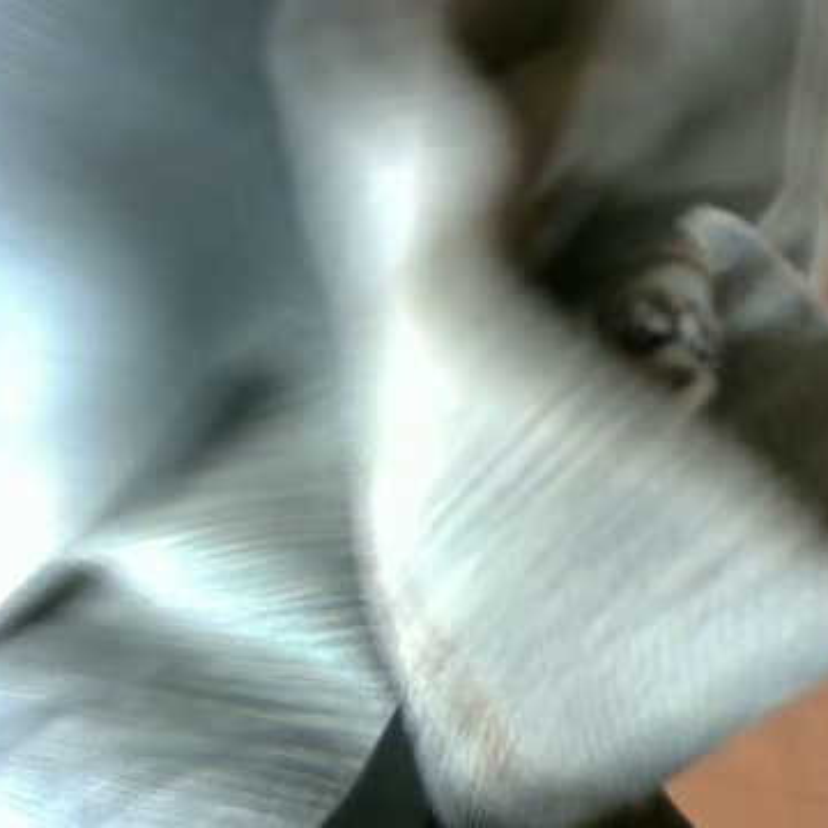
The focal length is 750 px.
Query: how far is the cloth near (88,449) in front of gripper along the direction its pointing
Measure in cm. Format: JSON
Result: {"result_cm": 7}
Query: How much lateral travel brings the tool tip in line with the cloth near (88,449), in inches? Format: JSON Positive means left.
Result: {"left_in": 4}
